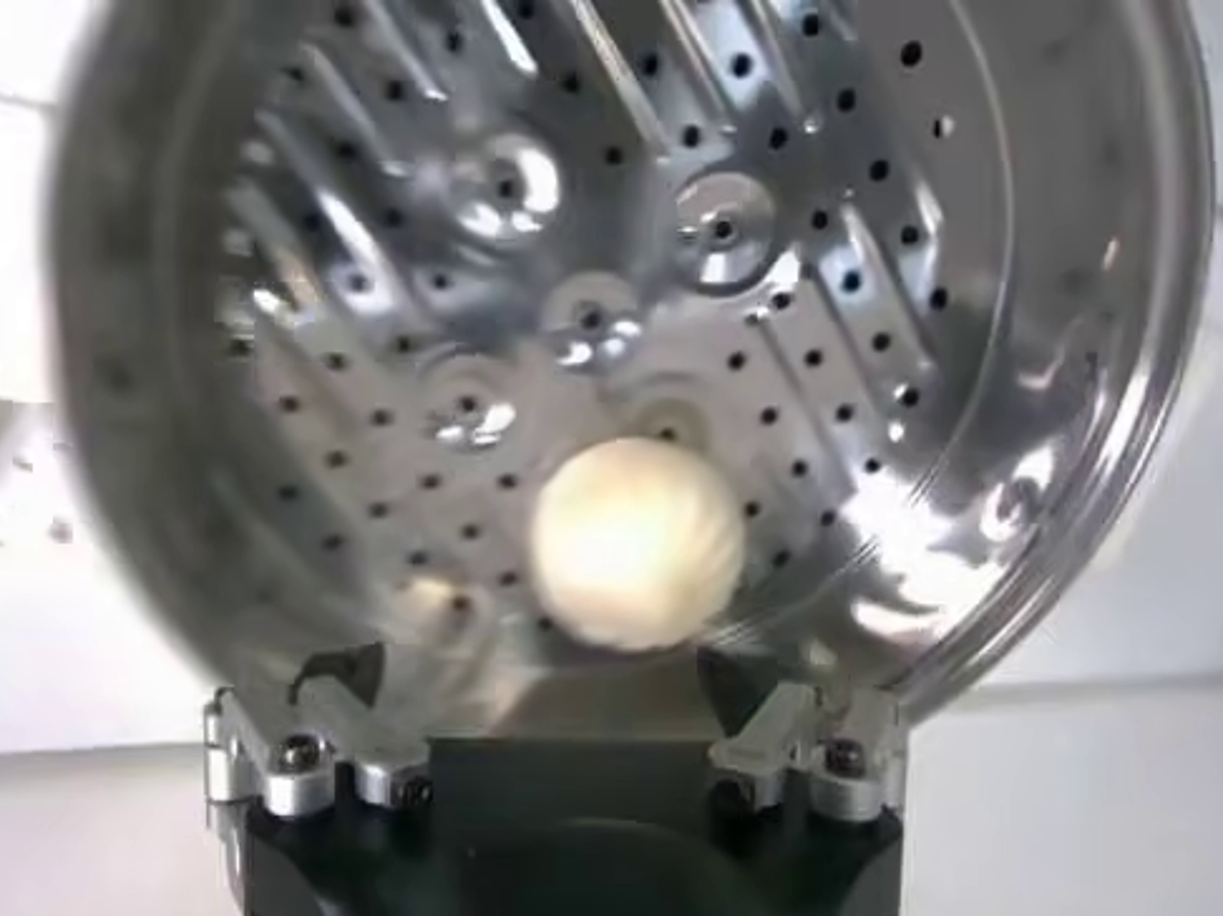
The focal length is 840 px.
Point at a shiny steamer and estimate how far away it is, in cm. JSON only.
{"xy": [1002, 303], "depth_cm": 27.7}
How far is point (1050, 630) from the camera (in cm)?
53.1
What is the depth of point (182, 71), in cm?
23.8
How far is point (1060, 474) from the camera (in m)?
0.249
